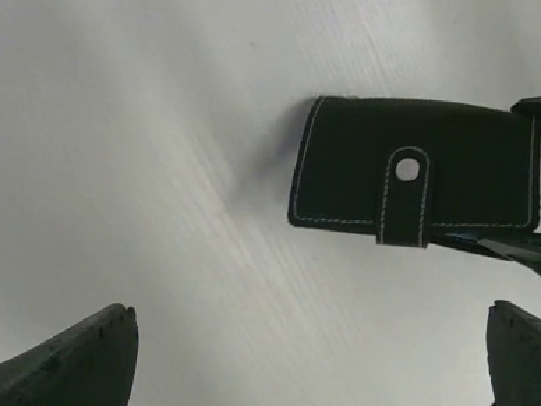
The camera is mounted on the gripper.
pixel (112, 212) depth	26.8cm
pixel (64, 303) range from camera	26.1cm
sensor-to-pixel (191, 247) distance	28.4cm
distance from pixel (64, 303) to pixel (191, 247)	6.0cm
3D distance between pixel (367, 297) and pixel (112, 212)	14.5cm
